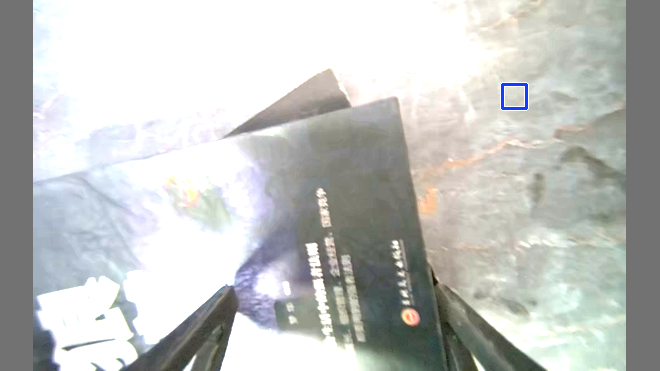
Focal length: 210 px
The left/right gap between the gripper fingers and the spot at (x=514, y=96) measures 4 in right.
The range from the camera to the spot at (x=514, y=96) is 4 in.
